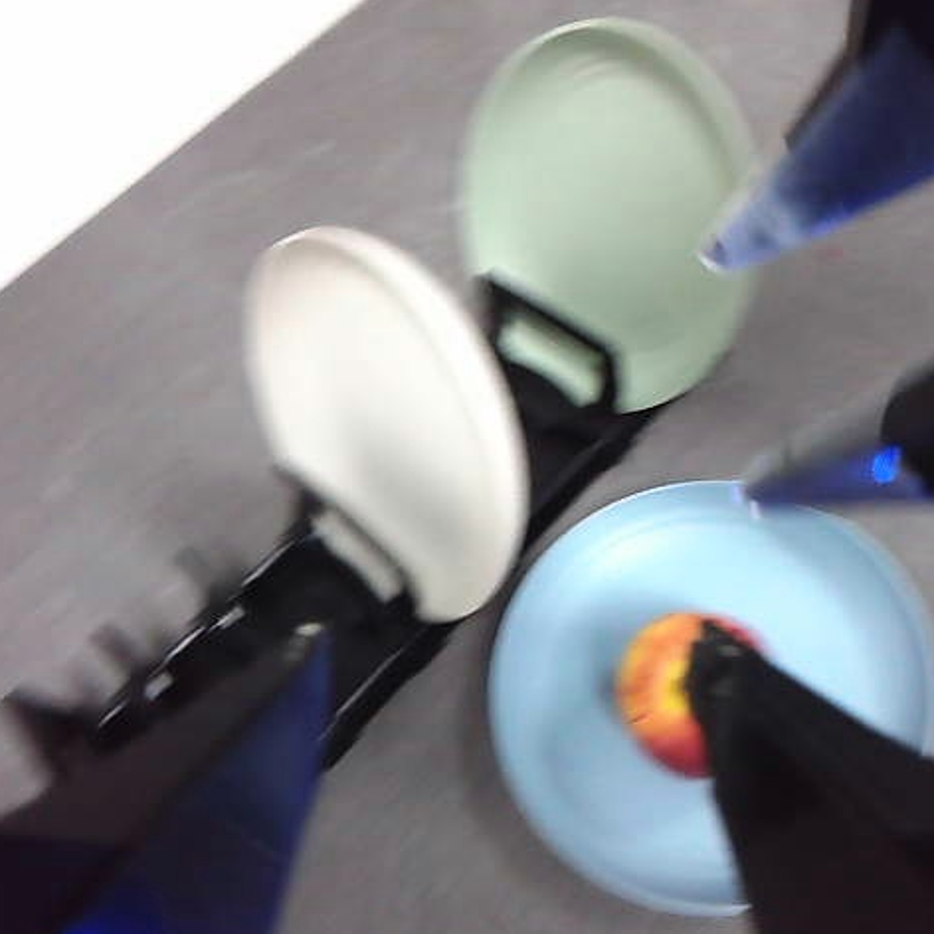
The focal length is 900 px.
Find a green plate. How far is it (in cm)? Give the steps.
Position in the image: (610, 149)
Edge pixels: (494, 78), (742, 312)
Size in pixels = √((742 - 494)² + (312 - 78)²) = 341 px
Actual size ≈ 18.8 cm
Distance from the camera = focal length × actual size / size in pixels = 900 × 18.8 / 341 = 49.6 cm
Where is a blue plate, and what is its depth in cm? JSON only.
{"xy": [836, 610], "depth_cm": 43.8}
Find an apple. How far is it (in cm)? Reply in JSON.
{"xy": [650, 687], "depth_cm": 38.6}
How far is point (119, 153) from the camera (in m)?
0.76
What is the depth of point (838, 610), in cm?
43.7
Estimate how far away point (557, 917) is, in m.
0.41
